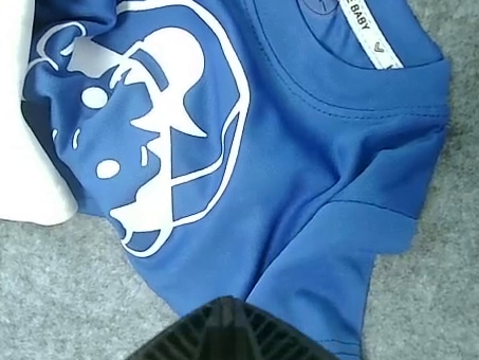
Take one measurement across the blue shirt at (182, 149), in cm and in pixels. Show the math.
Real span ~ 18.6 cm
Edge pixels: (30, 130), (429, 180)
Apparent span = sqrt((429 - 30)**2 + (180 - 130)**2) = 402 px
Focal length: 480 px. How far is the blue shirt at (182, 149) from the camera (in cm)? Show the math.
Distance from the camera = focal length * real span / apparent span = 480 * 18.6 / 402 = 22.2 cm
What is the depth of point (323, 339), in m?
0.231
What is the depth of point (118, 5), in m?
0.235
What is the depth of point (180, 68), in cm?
23.3
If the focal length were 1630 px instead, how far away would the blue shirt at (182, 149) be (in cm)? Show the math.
Distance from the camera = focal length * real span / apparent span = 1630 * 18.6 / 402 = 75.4 cm
